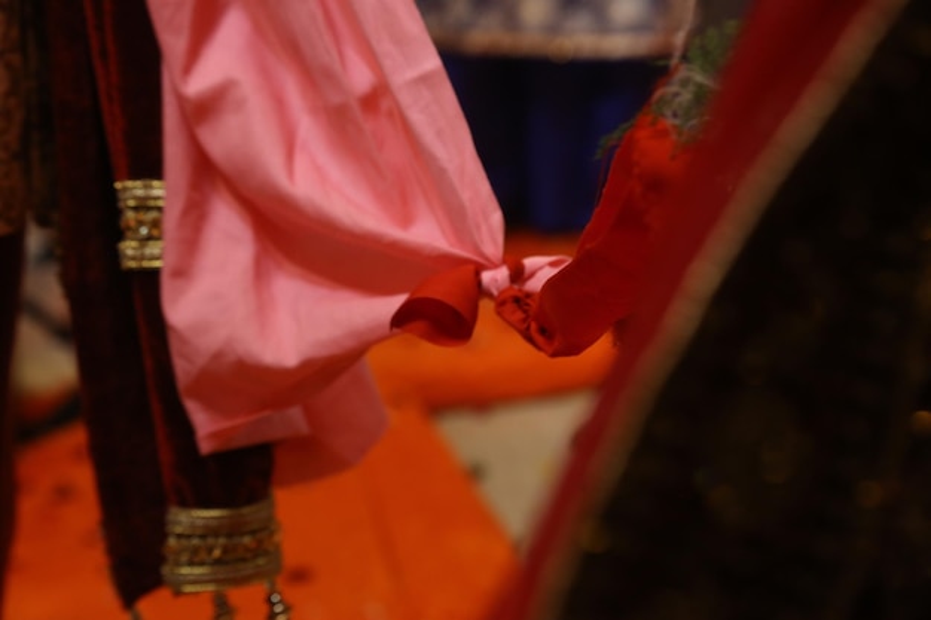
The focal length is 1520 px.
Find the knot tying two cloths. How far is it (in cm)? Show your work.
Position in the image: (464, 293)
Endpoints: (391, 327), (567, 256)
Size in pixels = sqrt((567 - 391)^2 + (327 - 256)^2) = 190 px
Actual size ≈ 15.0 cm
Distance from the camera = focal length * actual size / size in pixels = 1520 * 15.0 / 190 = 120.0 cm
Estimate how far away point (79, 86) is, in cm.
138.0
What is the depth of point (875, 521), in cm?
90.6
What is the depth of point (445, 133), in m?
1.264
